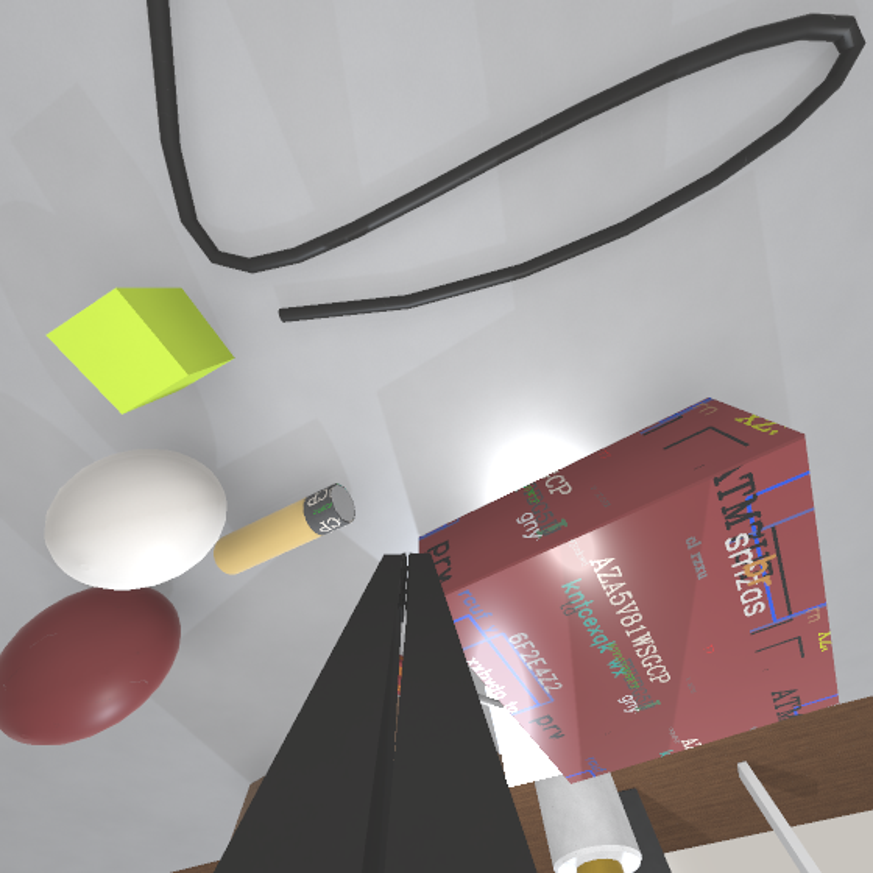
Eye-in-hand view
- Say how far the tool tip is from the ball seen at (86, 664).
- Approx. 15.6cm.
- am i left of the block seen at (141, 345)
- No.
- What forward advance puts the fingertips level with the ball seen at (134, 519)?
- Approx. 1.0cm.
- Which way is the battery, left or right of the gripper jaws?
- Left.
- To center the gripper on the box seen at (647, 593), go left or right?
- Right.
